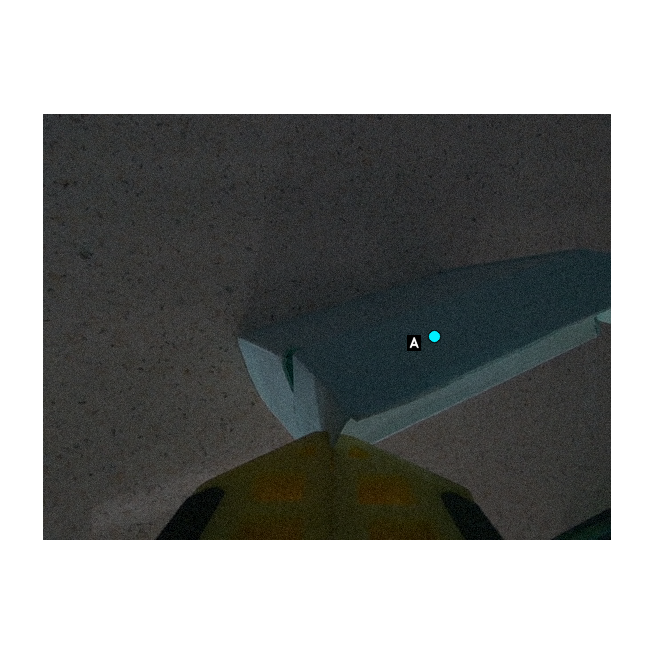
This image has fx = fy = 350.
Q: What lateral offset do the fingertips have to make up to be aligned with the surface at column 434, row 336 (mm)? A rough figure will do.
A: 32 right
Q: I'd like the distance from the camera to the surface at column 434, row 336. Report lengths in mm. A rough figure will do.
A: 108
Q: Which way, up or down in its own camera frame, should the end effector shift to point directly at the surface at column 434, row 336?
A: up
